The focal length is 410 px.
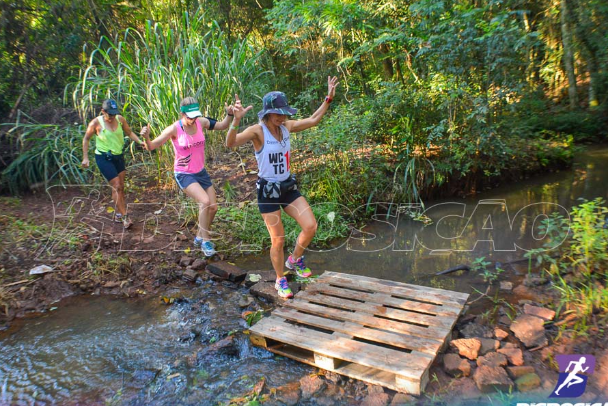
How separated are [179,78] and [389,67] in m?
5.60

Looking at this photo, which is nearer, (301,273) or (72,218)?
(301,273)

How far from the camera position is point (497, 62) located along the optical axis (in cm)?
673

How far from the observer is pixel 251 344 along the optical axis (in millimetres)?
3521

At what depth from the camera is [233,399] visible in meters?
2.83

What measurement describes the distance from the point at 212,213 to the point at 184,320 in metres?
1.53

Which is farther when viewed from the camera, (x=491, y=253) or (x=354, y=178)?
(x=354, y=178)

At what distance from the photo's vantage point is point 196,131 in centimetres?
486

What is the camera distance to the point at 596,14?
1066 cm

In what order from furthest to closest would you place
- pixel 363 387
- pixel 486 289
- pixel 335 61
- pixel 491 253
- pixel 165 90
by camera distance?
pixel 335 61, pixel 165 90, pixel 491 253, pixel 486 289, pixel 363 387

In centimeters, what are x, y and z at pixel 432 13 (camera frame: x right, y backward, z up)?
(227, -718, 335)

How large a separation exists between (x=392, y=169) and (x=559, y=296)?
374 centimetres

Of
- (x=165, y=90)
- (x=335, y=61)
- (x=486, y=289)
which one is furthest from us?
(x=335, y=61)

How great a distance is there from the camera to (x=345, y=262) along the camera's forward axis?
532 cm

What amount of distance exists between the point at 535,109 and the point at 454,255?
6.02 metres

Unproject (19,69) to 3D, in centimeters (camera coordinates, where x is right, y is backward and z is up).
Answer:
(-573, -806, 269)

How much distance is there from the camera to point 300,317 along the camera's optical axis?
3538mm

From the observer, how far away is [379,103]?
723 centimetres

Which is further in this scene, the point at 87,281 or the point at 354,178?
the point at 354,178

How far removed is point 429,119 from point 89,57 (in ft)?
24.7

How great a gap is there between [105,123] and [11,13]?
4.82 m

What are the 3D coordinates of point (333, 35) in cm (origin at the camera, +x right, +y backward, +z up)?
(66, -932, 385)

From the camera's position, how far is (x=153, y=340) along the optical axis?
12.0 ft
